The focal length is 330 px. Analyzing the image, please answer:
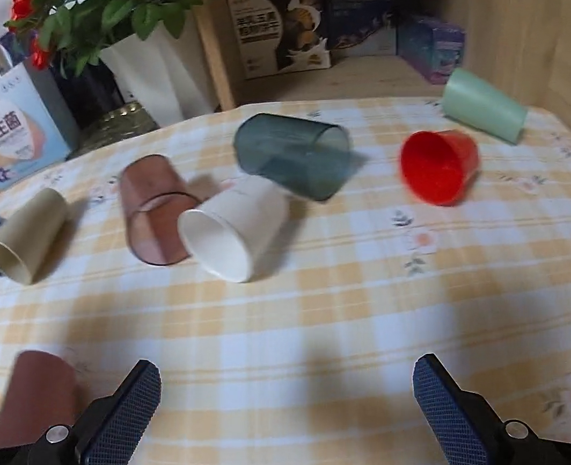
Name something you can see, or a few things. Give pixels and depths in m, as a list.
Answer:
- white cup [236,230]: 0.220 m
- grey-green cup [290,155]: 0.278 m
- red cup [440,165]: 0.297 m
- mint cup [483,106]: 0.341 m

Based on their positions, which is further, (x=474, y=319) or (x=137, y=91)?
(x=137, y=91)

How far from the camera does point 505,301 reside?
0.682ft

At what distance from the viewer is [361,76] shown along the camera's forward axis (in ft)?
1.903

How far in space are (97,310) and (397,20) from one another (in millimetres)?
763

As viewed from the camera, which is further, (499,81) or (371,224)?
(499,81)

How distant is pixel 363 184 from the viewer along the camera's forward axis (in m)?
0.319

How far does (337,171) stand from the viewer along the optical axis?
0.306 m

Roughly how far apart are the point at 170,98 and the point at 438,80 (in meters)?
0.469

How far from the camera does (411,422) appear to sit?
16.5 centimetres

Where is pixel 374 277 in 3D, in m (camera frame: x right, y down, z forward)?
(0.067, 0.033, 0.243)

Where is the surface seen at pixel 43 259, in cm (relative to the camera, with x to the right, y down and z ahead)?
(-29.2, 2.2, 32.5)

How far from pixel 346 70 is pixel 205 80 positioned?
0.294 m

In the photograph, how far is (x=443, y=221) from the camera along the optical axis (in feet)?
0.891

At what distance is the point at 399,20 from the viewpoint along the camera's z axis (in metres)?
0.589

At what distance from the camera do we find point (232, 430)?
0.179 metres

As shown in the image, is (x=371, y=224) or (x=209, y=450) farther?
(x=371, y=224)

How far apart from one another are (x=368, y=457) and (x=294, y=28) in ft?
2.191
